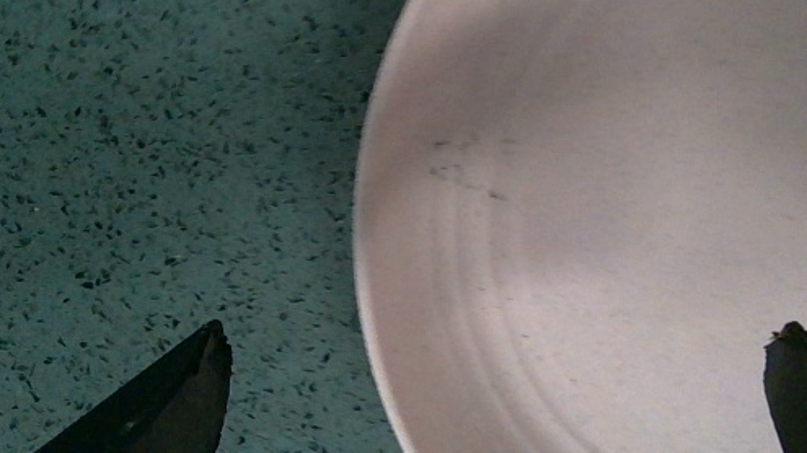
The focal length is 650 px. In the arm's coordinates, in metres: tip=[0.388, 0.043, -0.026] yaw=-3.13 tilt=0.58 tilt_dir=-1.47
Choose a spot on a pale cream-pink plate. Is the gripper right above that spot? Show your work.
Pale cream-pink plate: at (661, 136)
Where the gripper would land: (483, 308)
Gap right in the image ≈ 0.044 m
Gap up in the image ≈ 0.044 m
Image right, in the arm's axes = (cos(yaw), sin(yaw)) = (cos(-3.13), sin(-3.13)) = (-1.000, -0.012)
Image up, in the arm's axes = (-sin(yaw), cos(yaw)) = (0.012, -1.000)
Move = gap right × image right + gap up × image up = 0.044 × (-1.000, -0.012) + 0.044 × (0.012, -1.000) = (-0.043, -0.045) m
New position = tip + move = (0.388, 0.043) + (-0.043, -0.045) = (0.345, -0.002) m
Distance to move = √((-0.043)² + (-0.045)²) = 0.062 m
Lined up (within 0.02 m)? 0.062 ≥ 0.02, so no
